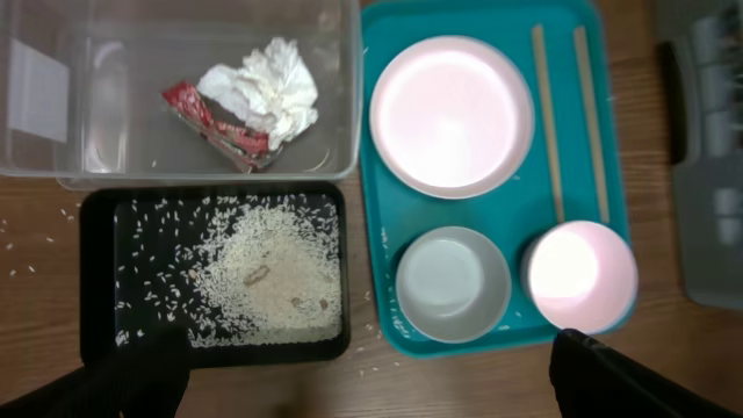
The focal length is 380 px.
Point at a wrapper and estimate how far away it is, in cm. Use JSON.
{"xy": [215, 125], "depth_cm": 40.2}
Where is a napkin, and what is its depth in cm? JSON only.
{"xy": [265, 91], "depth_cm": 38.3}
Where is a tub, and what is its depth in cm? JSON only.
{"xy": [116, 105], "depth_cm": 41.6}
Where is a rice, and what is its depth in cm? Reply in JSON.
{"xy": [261, 273], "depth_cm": 42.0}
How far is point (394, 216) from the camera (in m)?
0.437
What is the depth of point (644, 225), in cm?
46.0
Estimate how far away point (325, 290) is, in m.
0.427
